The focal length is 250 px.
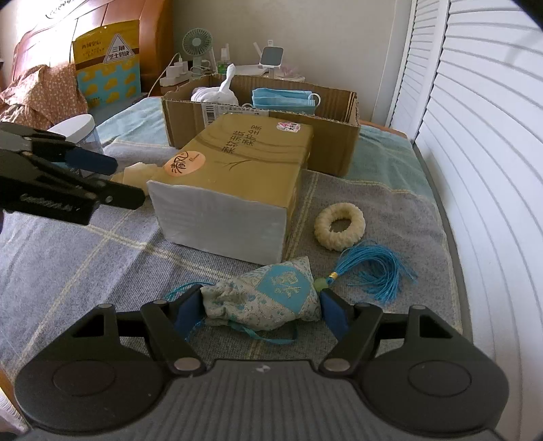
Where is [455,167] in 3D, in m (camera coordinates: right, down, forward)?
(0.240, -0.082, 0.239)

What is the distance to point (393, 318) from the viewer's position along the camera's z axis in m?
0.080

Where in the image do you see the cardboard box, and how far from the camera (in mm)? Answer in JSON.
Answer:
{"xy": [336, 142], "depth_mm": 236}

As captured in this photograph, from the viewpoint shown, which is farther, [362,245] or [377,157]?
[377,157]

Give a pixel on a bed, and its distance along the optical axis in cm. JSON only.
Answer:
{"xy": [85, 244], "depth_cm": 18.8}

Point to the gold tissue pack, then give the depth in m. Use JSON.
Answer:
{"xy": [238, 163], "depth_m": 0.165}

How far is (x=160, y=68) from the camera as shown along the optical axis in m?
0.736

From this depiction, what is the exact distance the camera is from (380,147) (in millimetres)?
328

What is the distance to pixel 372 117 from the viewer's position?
0.846m

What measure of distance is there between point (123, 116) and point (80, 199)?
400mm

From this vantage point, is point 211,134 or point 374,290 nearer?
point 374,290

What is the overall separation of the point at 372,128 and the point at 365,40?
601 mm

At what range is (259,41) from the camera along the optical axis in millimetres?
762

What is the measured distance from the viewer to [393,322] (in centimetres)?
7.7

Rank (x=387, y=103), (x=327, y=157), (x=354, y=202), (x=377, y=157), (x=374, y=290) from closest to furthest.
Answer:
(x=374, y=290), (x=354, y=202), (x=327, y=157), (x=377, y=157), (x=387, y=103)

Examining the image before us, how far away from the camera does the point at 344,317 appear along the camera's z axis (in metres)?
0.096

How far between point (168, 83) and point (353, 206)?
33.64 inches

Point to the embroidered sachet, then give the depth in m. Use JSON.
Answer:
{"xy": [268, 299], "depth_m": 0.126}

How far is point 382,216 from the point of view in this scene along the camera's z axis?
21.3 cm

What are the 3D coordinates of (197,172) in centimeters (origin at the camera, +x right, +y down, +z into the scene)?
(-4.3, -3.9, 15.7)

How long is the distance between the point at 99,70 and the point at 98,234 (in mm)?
807
